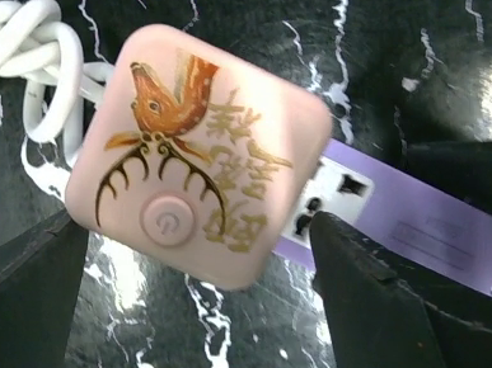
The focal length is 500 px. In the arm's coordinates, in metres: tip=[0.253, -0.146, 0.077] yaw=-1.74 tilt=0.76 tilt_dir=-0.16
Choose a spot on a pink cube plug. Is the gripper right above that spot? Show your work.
Pink cube plug: at (192, 146)
Going straight down, the gripper lands at: (200, 227)
Error right in the picture ≈ -0.001 m
Error up in the picture ≈ 0.026 m
Picture right, in the arm's axes = (cos(yaw), sin(yaw)) = (cos(-1.74), sin(-1.74)) = (-0.168, -0.986)
Picture up, in the arm's axes = (-sin(yaw), cos(yaw)) = (0.986, -0.168)
Move = error right × picture right + error up × picture up = -0.001 × (-0.168, -0.986) + 0.026 × (0.986, -0.168) = (0.026, -0.003) m
Goal = tip + move = (0.253, -0.146) + (0.026, -0.003) = (0.279, -0.149) m
Distance to move = √(0.026² + (-0.003)²) = 0.026 m
Lined up (within 0.02 m)? 0.026 ≥ 0.02, so no
